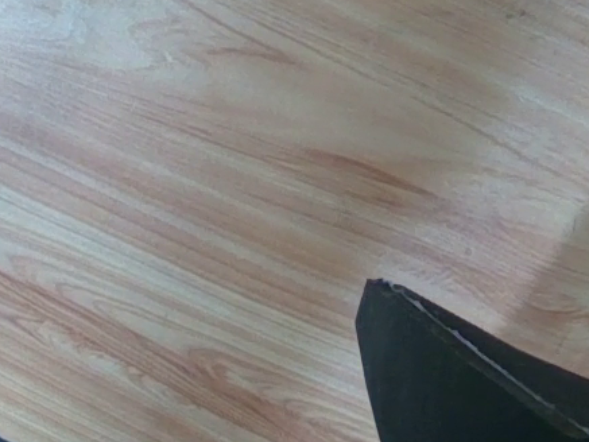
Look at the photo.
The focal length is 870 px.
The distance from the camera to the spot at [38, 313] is 0.32 m.
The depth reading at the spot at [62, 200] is 0.31 m.
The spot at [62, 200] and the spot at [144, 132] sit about 0.04 m from each other.
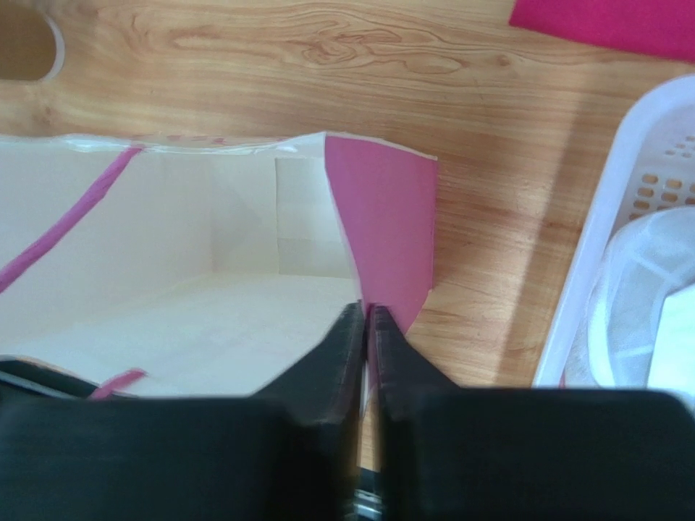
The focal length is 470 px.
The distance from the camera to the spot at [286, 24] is 0.39 m.
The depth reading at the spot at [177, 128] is 0.44 m.
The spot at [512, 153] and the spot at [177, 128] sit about 0.30 m from each other.
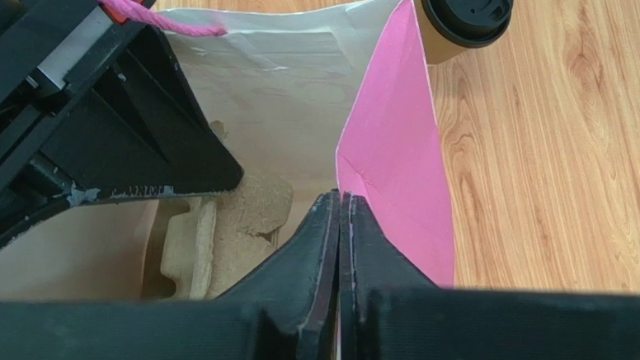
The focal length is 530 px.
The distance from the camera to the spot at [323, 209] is 0.13 m.
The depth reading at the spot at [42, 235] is 0.33 m.
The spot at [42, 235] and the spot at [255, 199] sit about 0.17 m from each other.
